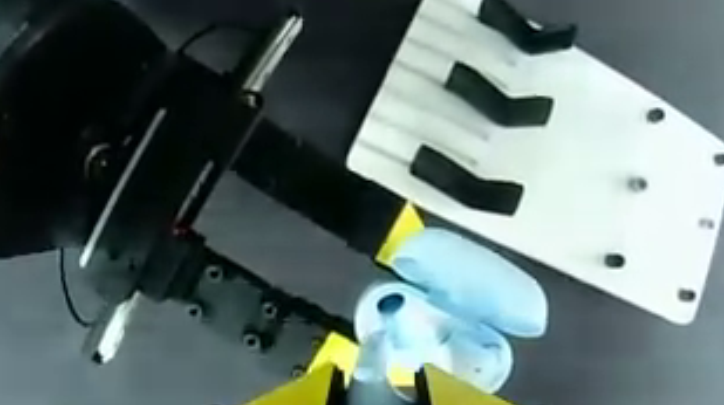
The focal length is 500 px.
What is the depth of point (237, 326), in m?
0.14
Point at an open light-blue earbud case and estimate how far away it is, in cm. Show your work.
Pixel: (469, 286)
Opposite edges: (360, 299), (544, 317)
Size in the image = √((544 - 360)² + (317 - 299)²) = 185 px
Physical size ≈ 5.3 cm
Distance = focal length · physical size / size in the image = 500 · 5.3 / 185 = 14.3 cm
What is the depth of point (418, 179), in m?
0.30
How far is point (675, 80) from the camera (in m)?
0.37
